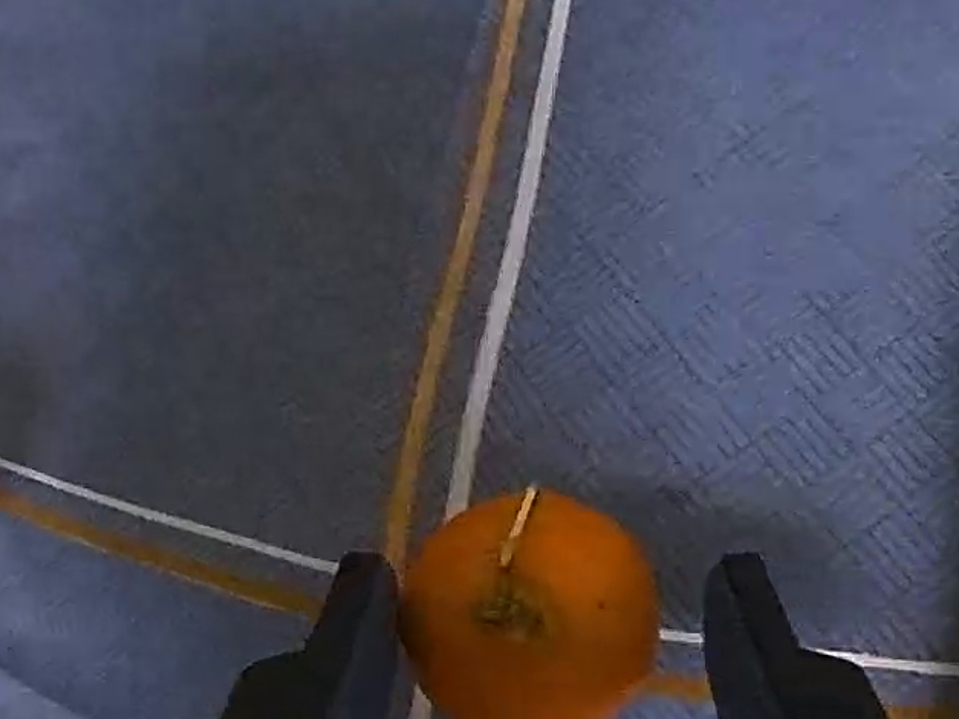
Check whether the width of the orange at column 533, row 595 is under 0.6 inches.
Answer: No.
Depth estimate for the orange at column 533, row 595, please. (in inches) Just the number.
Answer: 4.5
